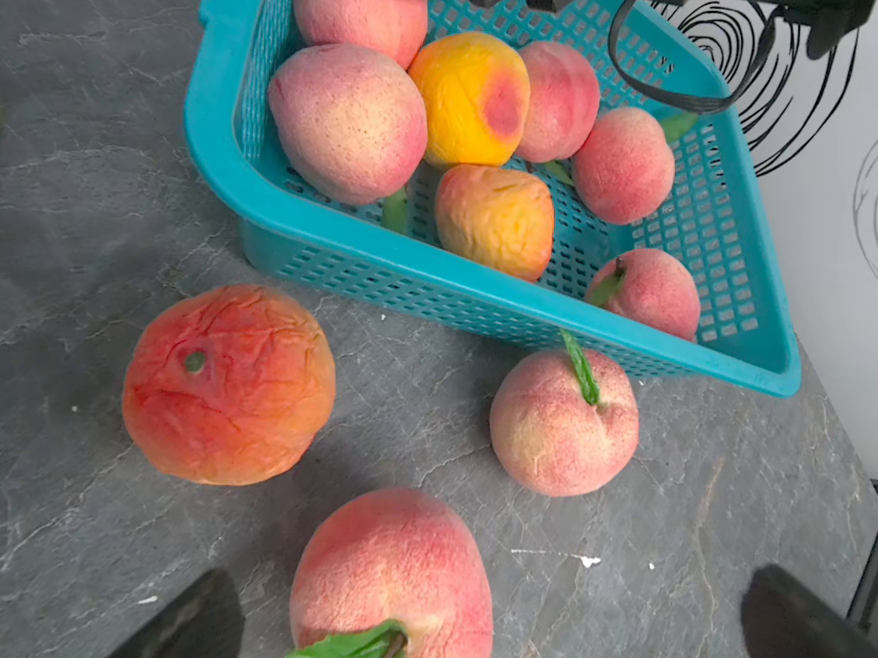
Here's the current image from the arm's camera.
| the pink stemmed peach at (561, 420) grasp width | 7.7 centimeters. |
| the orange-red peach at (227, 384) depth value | 17.5 centimeters. |
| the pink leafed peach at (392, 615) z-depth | 18.4 centimeters. |
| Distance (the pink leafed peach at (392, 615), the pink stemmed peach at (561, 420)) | 11.1 centimeters. |
